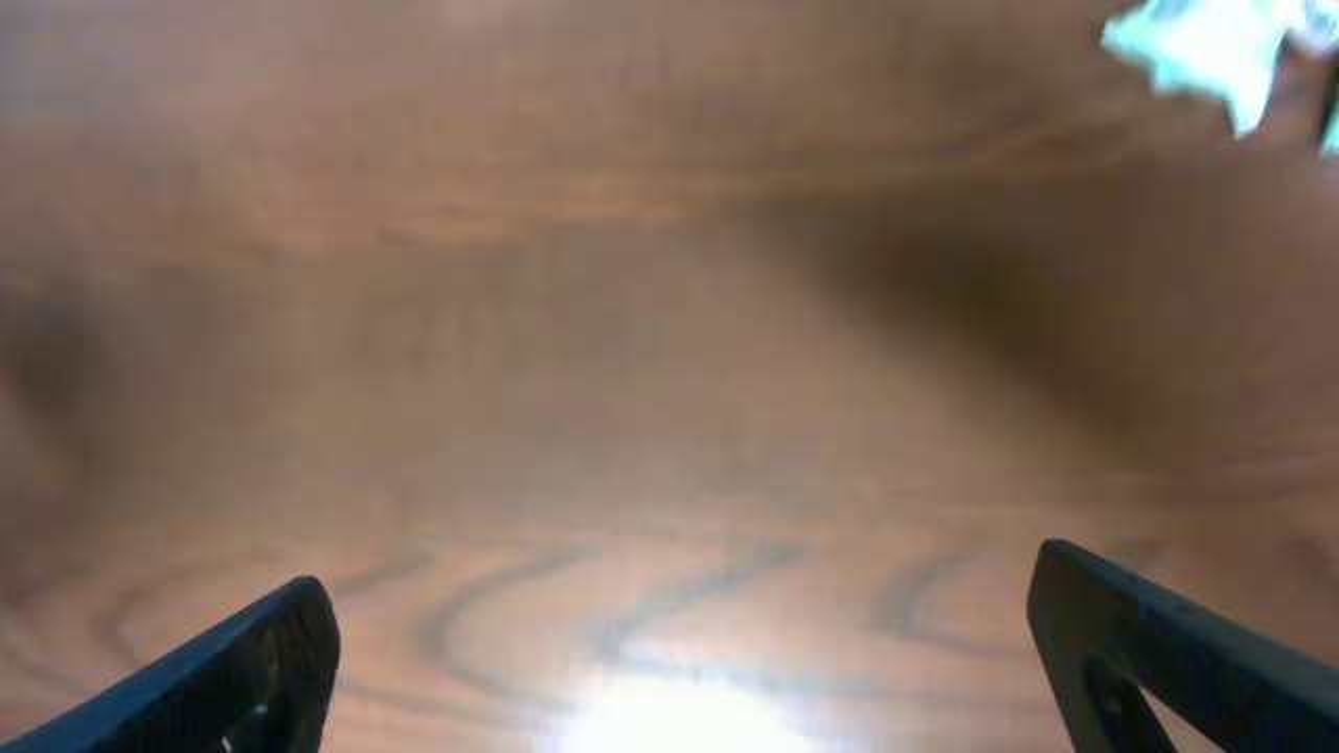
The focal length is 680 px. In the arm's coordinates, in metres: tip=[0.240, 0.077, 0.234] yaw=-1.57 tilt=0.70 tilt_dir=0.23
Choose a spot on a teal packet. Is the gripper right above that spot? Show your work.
Teal packet: at (1204, 49)
Spot straight below the gripper: (764, 567)
Gap right in the image: about 0.214 m
Gap up in the image: about 0.236 m
Image right, in the arm's axes = (cos(yaw), sin(yaw)) = (cos(-1.57), sin(-1.57)) = (0.001, -1.000)
Image up, in the arm's axes = (-sin(yaw), cos(yaw)) = (1.000, 0.001)
Move = gap right * image right + gap up * image up = 0.214 * (0.001, -1.000) + 0.236 * (1.000, 0.001) = (0.236, -0.214) m
Goal = tip + move = (0.240, 0.077) + (0.236, -0.214) = (0.476, -0.137) m
Length of the move = sqrt(0.236^2 + (-0.214)^2) = 0.319 m
Lined up (within 0.02 m)? 0.319 >= 0.02, so no
